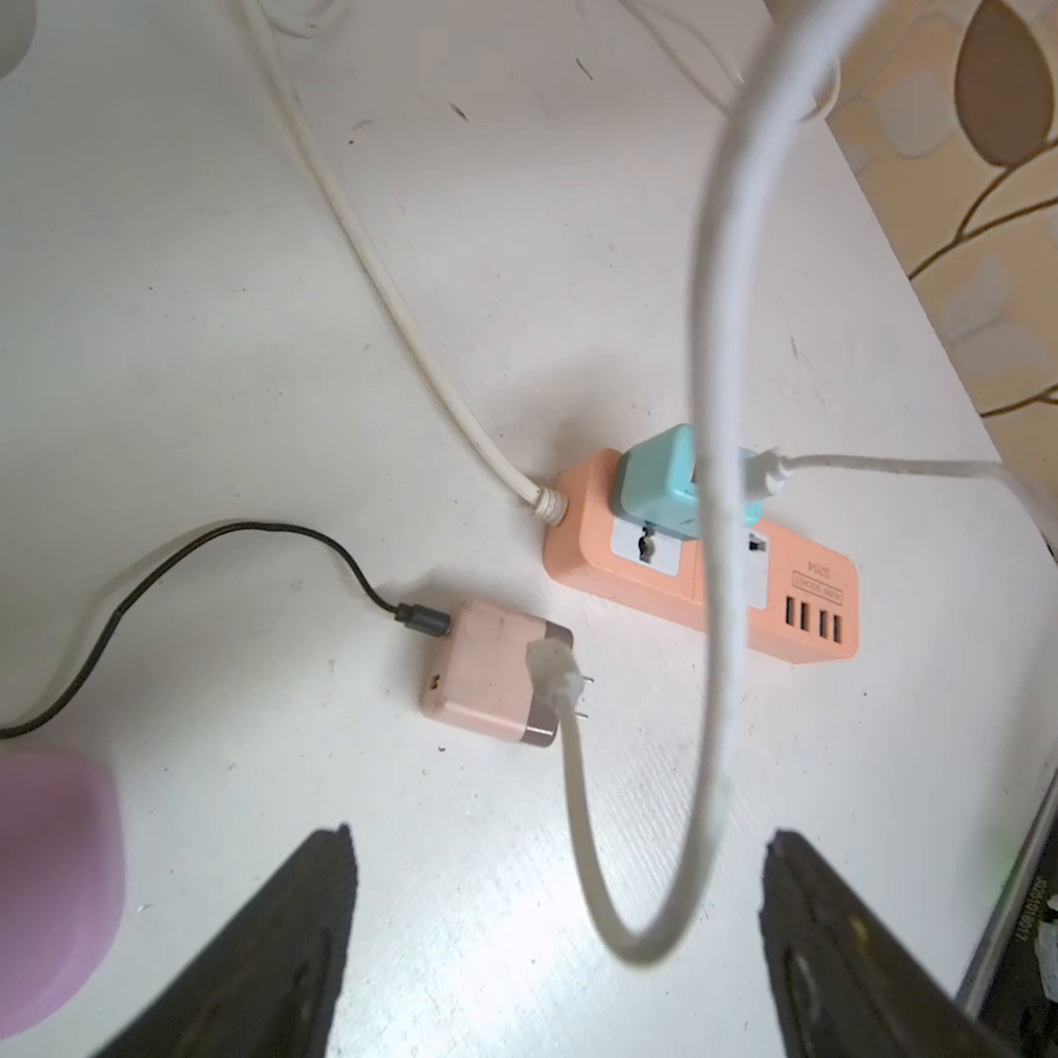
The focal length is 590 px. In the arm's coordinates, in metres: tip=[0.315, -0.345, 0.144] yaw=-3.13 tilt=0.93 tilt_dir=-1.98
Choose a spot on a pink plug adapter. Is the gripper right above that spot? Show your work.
Pink plug adapter: pixel (475, 696)
Spot straight below the gripper: (376, 808)
Offset right in the picture ≈ 0.023 m
Offset up in the picture ≈ 0.033 m
Picture right, in the arm's axes = (cos(yaw), sin(yaw)) = (cos(-3.13), sin(-3.13)) = (-1.000, -0.012)
Picture up, in the arm's axes = (-sin(yaw), cos(yaw)) = (0.012, -1.000)
Move = offset right × picture right + offset up × picture up = 0.023 × (-1.000, -0.012) + 0.033 × (0.012, -1.000) = (-0.023, -0.033) m
Goal = tip + move = (0.315, -0.345) + (-0.023, -0.033) = (0.292, -0.378) m
Distance to move = √((-0.023)² + (-0.033)²) = 0.040 m
Lined up (within 0.02 m)? 0.040 ≥ 0.02, so no
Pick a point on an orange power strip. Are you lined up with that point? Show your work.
Orange power strip: pixel (640, 570)
Spot straight below the gripper: (376, 808)
Offset right in the picture ≈ 0.085 m
Offset up in the picture ≈ 0.079 m
Picture right, in the arm's axes = (cos(yaw), sin(yaw)) = (cos(-3.13), sin(-3.13)) = (-1.000, -0.012)
Picture up, in the arm's axes = (-sin(yaw), cos(yaw)) = (0.012, -1.000)
Move = offset right × picture right + offset up × picture up = 0.085 × (-1.000, -0.012) + 0.079 × (0.012, -1.000) = (-0.084, -0.080) m
Goal = tip + move = (0.315, -0.345) + (-0.084, -0.080) = (0.231, -0.425) m
Distance to move = √((-0.084)² + (-0.080)²) = 0.116 m
Lined up (within 0.02 m)? 0.116 ≥ 0.02, so no
